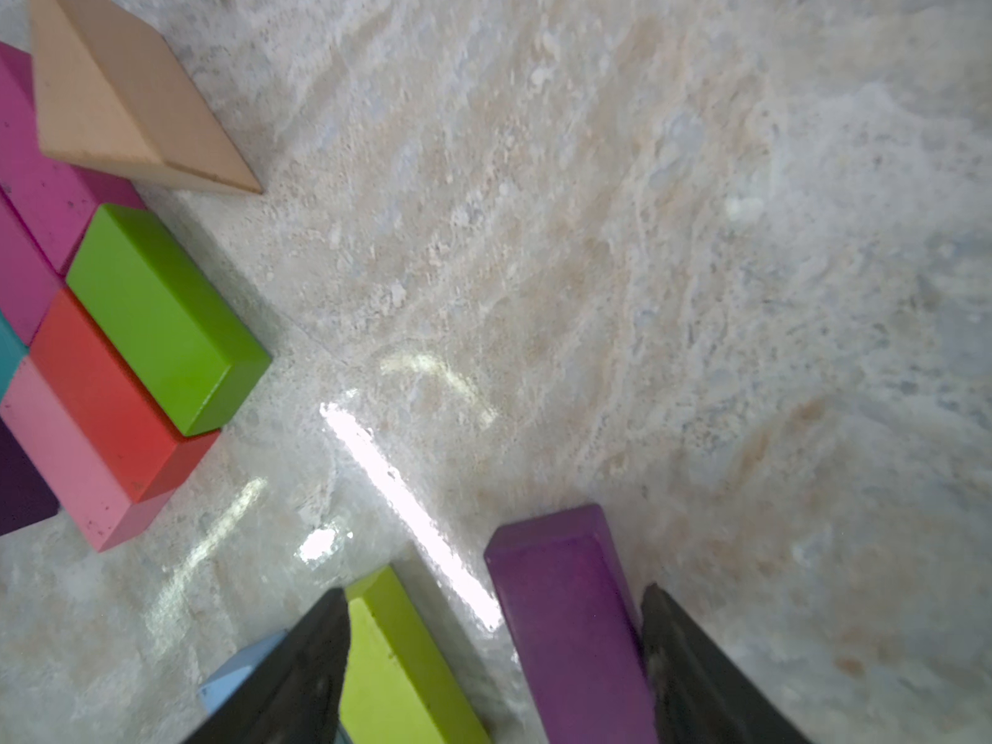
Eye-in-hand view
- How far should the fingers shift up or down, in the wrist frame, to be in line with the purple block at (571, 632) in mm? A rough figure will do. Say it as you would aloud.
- down four millimetres
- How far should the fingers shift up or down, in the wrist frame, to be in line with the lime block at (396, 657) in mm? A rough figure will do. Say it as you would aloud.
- down twenty-six millimetres
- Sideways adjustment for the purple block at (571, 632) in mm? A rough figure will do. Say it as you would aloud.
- right fifteen millimetres
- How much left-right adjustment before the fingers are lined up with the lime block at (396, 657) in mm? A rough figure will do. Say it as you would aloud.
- left twenty-nine millimetres
